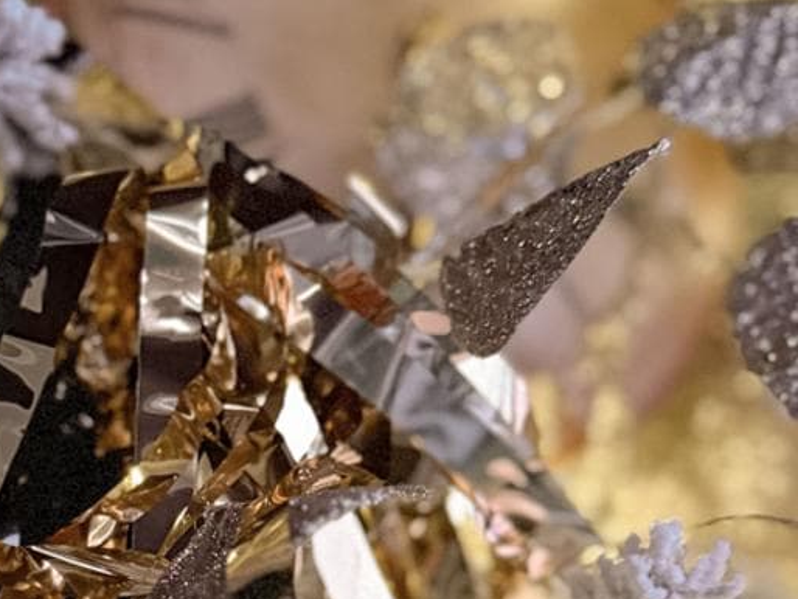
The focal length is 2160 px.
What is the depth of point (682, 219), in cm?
46.5
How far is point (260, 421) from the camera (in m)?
0.381
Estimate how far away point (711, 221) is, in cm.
46.5
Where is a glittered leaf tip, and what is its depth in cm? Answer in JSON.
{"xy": [528, 255], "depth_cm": 34.3}
